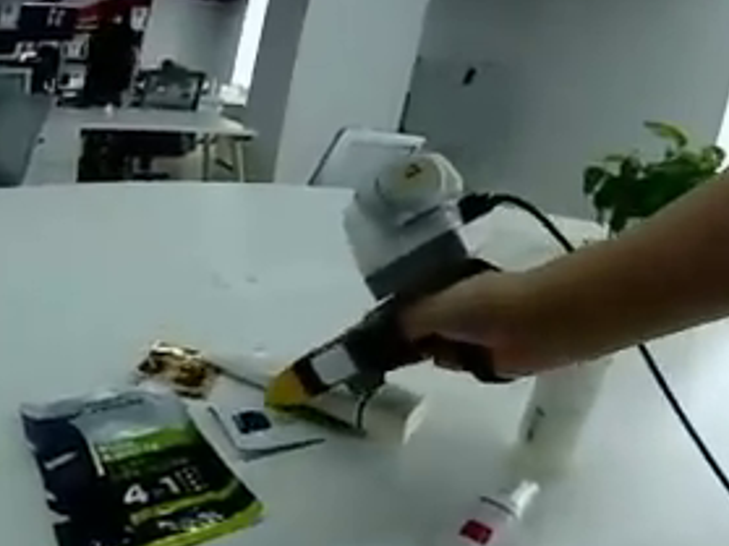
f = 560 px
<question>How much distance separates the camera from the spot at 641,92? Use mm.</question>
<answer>2563 millimeters, roughly.</answer>
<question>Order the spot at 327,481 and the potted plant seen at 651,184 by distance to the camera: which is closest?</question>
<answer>Going with the spot at 327,481.</answer>
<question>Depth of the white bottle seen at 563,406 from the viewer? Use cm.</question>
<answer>Around 35.3 centimeters.</answer>
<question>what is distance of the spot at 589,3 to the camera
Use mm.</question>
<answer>Depth: 2805 millimeters.</answer>
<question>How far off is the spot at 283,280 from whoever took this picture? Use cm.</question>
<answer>I'd estimate 64.9 centimeters.</answer>
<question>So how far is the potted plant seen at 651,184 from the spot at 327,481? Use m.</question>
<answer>My estimate is 0.944 meters.</answer>
